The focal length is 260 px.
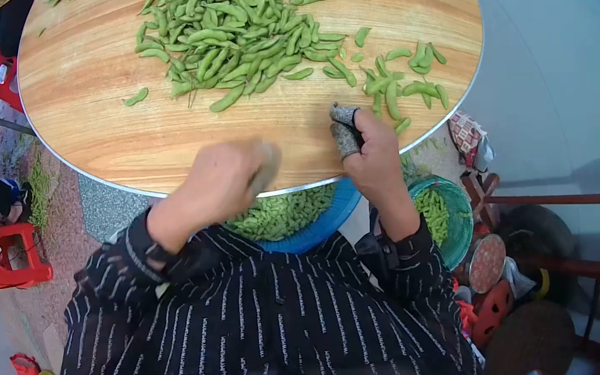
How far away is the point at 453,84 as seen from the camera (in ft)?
1.120

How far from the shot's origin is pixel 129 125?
11.49 inches

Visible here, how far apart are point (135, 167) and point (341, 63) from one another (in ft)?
1.010

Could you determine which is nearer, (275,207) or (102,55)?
(102,55)

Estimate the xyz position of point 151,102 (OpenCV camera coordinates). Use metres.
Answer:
(-0.198, -0.117, 0.297)

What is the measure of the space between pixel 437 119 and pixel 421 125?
0.117 ft

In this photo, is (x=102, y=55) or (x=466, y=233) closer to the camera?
(x=102, y=55)

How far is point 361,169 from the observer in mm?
263

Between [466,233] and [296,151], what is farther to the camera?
[466,233]

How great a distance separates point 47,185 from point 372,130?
5.370 ft

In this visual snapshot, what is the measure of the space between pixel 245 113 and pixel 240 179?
112 millimetres

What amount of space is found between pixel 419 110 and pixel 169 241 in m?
0.357

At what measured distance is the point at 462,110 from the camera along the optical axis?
1032 millimetres

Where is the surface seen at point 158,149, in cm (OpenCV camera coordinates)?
(-18.0, -4.9, 29.5)

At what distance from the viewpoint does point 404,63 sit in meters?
0.334

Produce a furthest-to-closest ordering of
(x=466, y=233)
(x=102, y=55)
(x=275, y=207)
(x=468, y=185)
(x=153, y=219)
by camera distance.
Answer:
1. (x=468, y=185)
2. (x=466, y=233)
3. (x=275, y=207)
4. (x=102, y=55)
5. (x=153, y=219)

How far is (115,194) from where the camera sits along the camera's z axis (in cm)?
98.5

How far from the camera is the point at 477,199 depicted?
1.058 m

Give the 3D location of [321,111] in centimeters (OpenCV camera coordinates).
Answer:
(2.9, -9.6, 31.8)

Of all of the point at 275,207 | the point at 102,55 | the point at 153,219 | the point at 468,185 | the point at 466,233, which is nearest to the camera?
the point at 153,219

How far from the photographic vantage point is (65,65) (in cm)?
27.9

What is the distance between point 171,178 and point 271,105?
157 mm

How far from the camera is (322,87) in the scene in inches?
12.55
